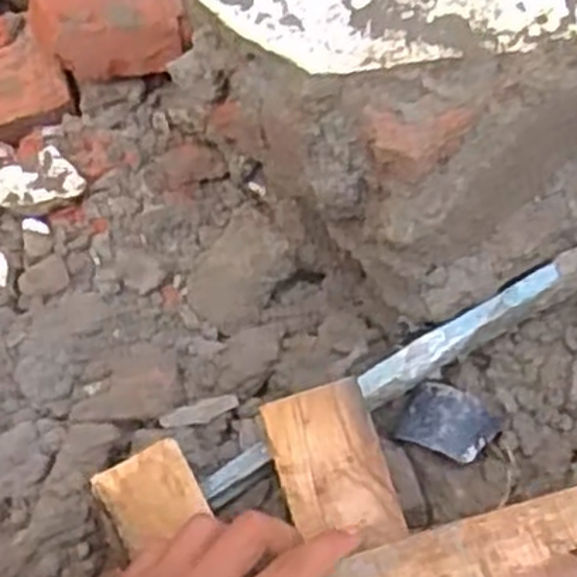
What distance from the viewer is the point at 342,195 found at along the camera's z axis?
561 mm

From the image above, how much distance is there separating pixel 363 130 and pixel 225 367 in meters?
0.175

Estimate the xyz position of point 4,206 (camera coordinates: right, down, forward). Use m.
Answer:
(-0.201, -0.057, 0.679)

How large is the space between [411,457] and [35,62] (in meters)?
0.387

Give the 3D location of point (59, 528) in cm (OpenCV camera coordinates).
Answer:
(-13.5, 14.2, 55.5)

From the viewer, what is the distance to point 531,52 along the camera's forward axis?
1.749 ft

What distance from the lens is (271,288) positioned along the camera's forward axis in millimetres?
638

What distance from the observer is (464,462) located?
563mm

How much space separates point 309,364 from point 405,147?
0.157 metres

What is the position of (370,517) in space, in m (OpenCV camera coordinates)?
(0.043, 0.120, 0.492)

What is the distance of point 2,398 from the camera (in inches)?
24.23

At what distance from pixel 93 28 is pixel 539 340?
0.360 m

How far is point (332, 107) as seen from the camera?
1.781 feet

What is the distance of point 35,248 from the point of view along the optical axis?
26.30 inches

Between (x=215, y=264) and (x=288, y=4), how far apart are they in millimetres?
175

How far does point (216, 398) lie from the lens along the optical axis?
23.51 inches

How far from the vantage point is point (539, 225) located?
583 mm

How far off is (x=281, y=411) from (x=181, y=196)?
8.60 inches
